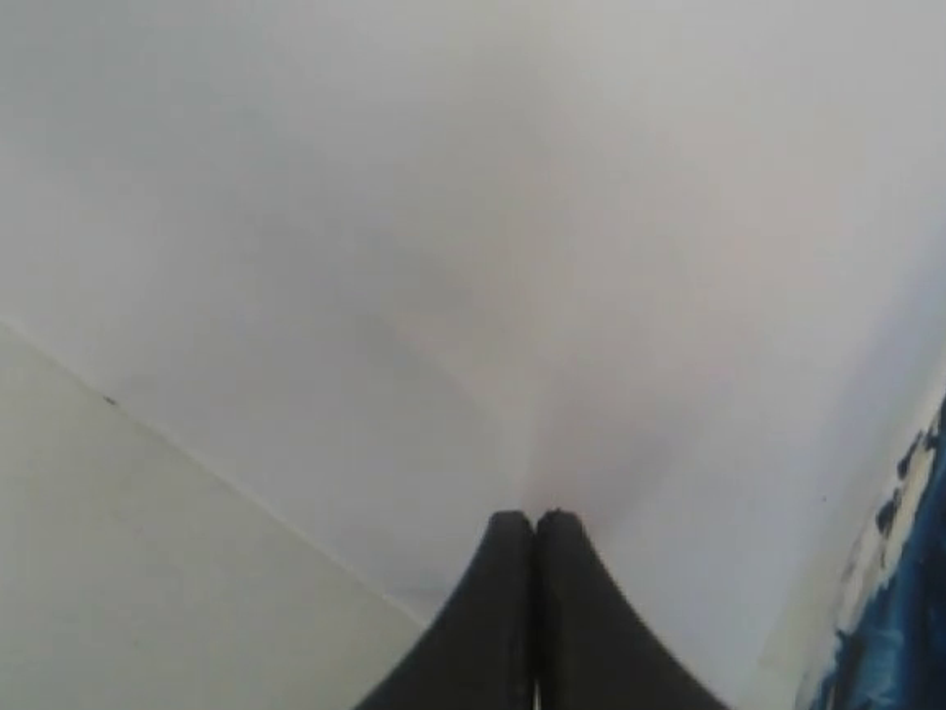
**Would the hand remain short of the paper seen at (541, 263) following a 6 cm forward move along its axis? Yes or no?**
no

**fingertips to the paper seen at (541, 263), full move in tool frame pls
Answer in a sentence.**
It's 0.2 cm right, 3.8 cm up and 3.7 cm forward in the gripper's frame.

